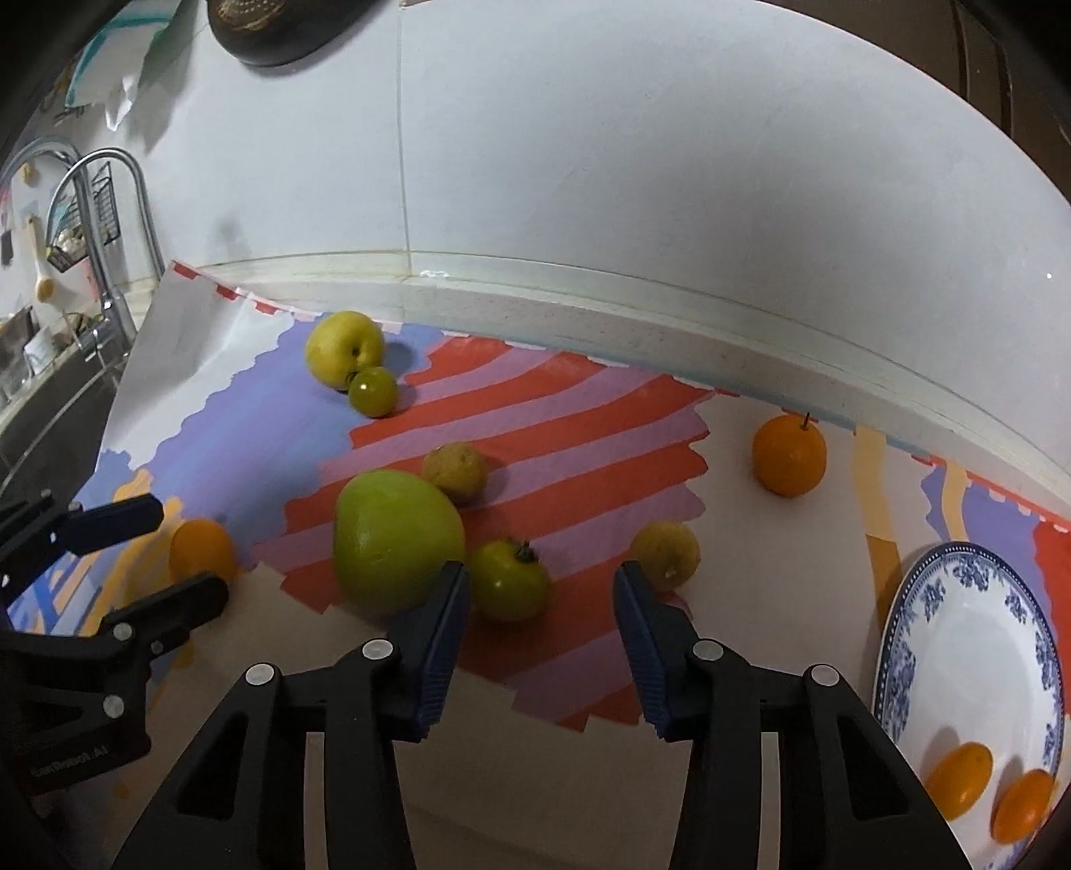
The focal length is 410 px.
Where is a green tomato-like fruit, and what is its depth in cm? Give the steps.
Pixel: (511, 581)
Opposite edges: (504, 540), (516, 621)
Span in pixels = sqrt((516 - 504)^2 + (621 - 540)^2) = 82 px
Physical span ≈ 2.7 cm
Distance from the camera = focal length * physical span / span in pixels = 410 * 2.7 / 82 = 13.5 cm
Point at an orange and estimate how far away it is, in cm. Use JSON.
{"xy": [790, 445], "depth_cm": 16.7}
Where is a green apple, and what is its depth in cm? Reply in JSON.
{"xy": [395, 527], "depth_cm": 11.6}
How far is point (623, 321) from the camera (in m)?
0.22
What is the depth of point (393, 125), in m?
0.18
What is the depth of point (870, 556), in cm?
15.5
